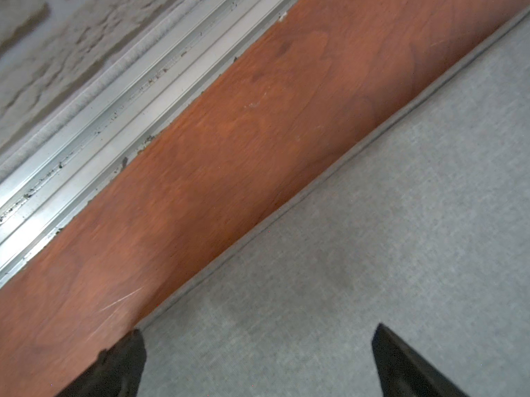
**Question:** Is the aluminium rail seen at (40,168) still farther away than 3.2cm along the line the tool tip is pointing?
**Answer:** yes

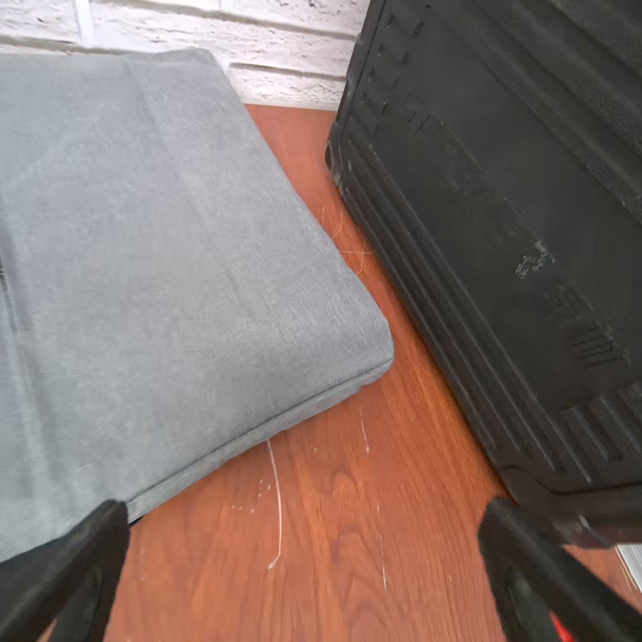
**Question:** Is the black hard case seen at (588,221) still farther away than 24cm along the line the tool tip is pointing?
**Answer:** no

